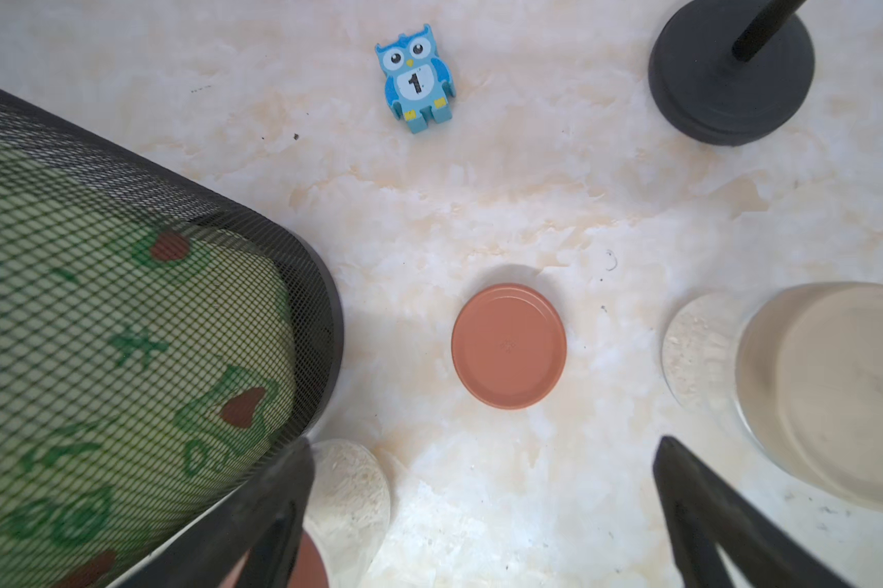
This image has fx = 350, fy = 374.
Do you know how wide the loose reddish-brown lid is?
around 3.1 inches
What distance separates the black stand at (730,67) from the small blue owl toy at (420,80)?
around 9.1 inches
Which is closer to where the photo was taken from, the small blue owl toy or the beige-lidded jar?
the beige-lidded jar
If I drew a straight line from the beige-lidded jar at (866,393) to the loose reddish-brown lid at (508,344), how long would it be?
around 6.6 inches
